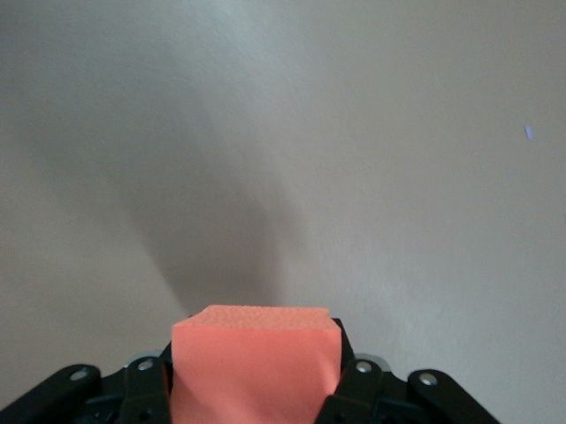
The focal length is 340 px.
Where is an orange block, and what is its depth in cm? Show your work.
Pixel: (252, 364)
Edge pixels: (173, 364), (340, 364)
Size in pixels = 340 − 173 = 167 px
True size ≈ 5.9 cm
Depth = focal length × true size / size in pixels = 340 × 5.9 / 167 = 12.0 cm
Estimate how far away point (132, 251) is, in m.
0.242
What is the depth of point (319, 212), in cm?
23.9
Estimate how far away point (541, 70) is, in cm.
23.2
